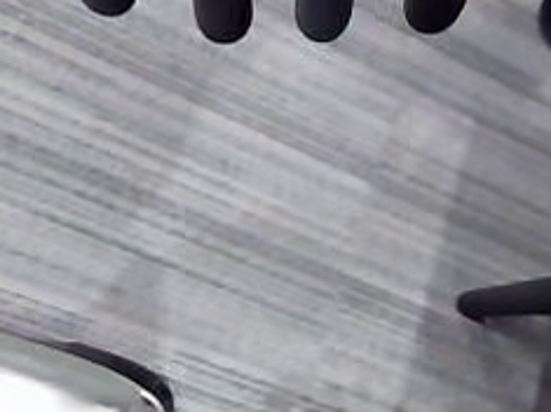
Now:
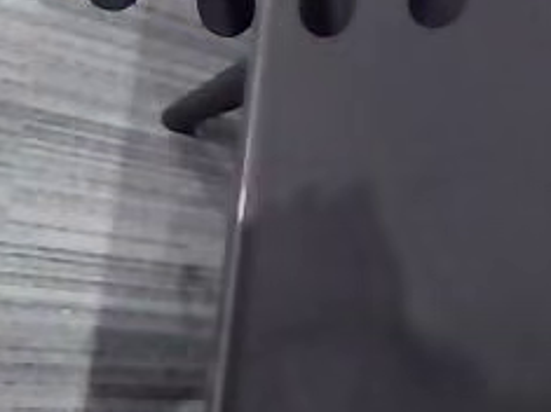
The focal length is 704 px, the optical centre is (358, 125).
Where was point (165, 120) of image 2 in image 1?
[460, 305]
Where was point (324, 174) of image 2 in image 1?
out of view
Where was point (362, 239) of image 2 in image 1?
out of view
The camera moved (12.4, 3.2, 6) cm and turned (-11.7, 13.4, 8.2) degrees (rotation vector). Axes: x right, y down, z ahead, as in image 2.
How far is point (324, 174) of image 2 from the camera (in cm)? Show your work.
Match in image 1: out of view, so can't triangulate
Depth by eye: about 34.2 cm
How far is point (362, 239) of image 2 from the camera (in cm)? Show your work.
Match in image 1: out of view, so can't triangulate
Depth by eye: about 30.4 cm
